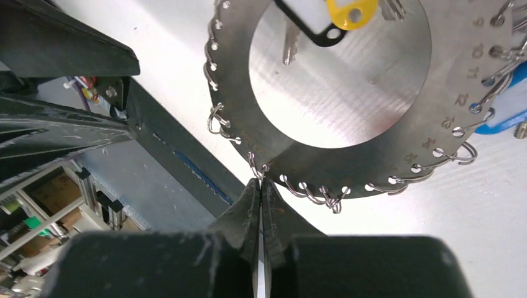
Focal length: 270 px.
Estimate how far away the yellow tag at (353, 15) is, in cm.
11.9
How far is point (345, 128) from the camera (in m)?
0.188
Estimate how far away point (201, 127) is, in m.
0.288
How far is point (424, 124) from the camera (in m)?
0.109
